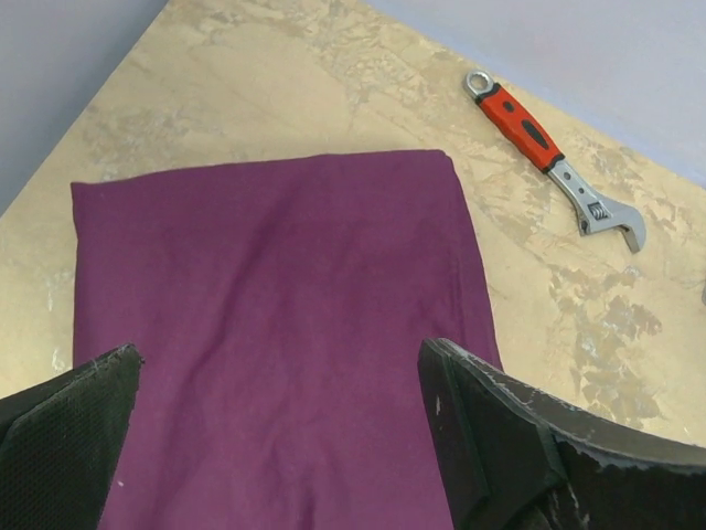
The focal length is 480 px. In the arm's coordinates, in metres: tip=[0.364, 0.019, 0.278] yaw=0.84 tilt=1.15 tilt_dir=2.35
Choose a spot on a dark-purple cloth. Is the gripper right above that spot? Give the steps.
Dark-purple cloth: at (276, 273)
Where the gripper would land: (256, 386)
Gap right in the picture ≈ 0.010 m
Gap up in the picture ≈ 0.083 m
Picture right, in the arm's axes = (cos(yaw), sin(yaw)) = (cos(0.84), sin(0.84)) = (0.667, 0.745)
Picture up, in the arm's axes = (-sin(yaw), cos(yaw)) = (-0.745, 0.667)
Move = gap right · picture right + gap up · picture up = 0.010 · (0.667, 0.745) + 0.083 · (-0.745, 0.667) = (-0.055, 0.063) m
Goal = tip + move = (0.364, 0.019) + (-0.055, 0.063) = (0.309, 0.082) m
Length of the move = √((-0.055)² + 0.063²) = 0.084 m
Lined up (within 0.02 m)? 0.084 ≥ 0.02, so no
